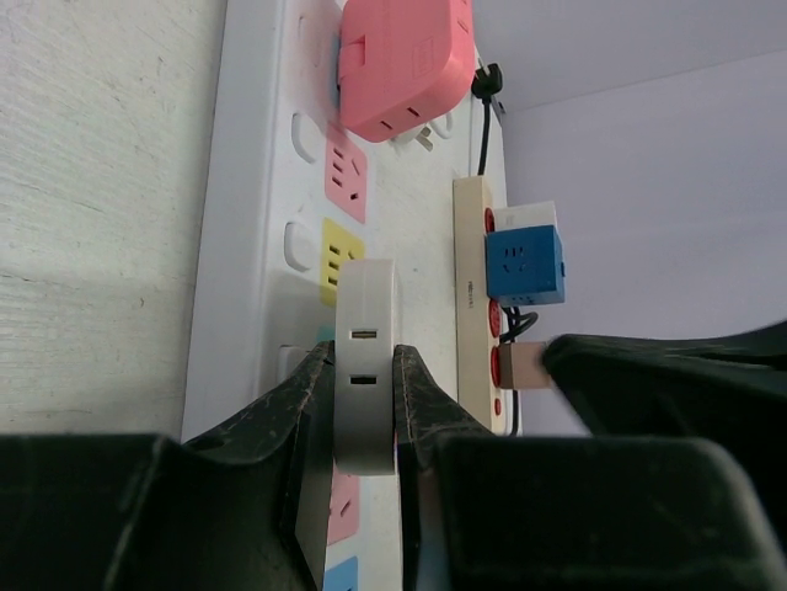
Laterally, the beige power strip at pixel 480,397 lies away from the gripper tips by 8.7 centimetres to the right.
Measured from the fingertips, the pink adapter at pixel 408,49 is 11.1 centimetres away.
To be level with the beige power strip at pixel 480,397, the gripper must still advance 11.8 centimetres.
